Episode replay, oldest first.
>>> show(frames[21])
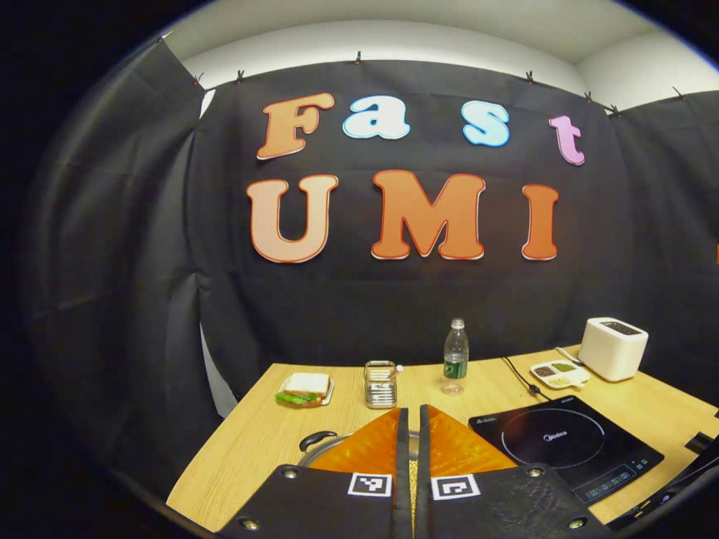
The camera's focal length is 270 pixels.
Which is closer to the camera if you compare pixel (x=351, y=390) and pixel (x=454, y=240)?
Pixel (x=351, y=390).

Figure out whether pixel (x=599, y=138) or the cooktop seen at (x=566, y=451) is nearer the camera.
The cooktop seen at (x=566, y=451).

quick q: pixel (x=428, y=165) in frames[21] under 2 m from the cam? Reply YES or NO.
YES.

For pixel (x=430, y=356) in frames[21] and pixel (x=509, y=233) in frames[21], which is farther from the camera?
Pixel (x=430, y=356) in frames[21].

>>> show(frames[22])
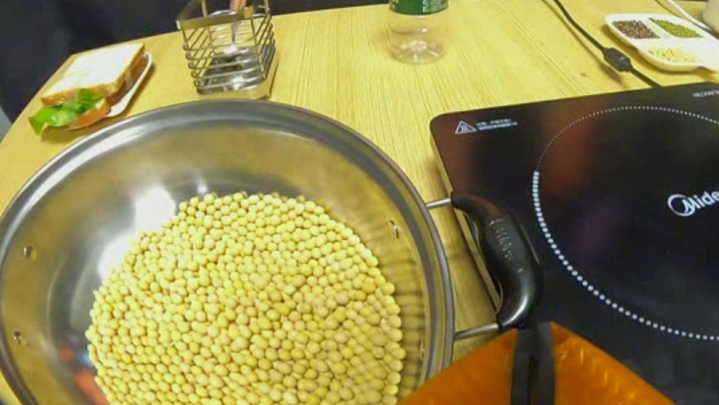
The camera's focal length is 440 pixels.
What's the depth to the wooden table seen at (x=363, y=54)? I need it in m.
0.465 m.

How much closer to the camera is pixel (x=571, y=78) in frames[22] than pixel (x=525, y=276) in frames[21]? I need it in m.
0.411 m.

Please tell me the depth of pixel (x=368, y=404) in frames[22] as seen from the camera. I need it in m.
0.182 m.

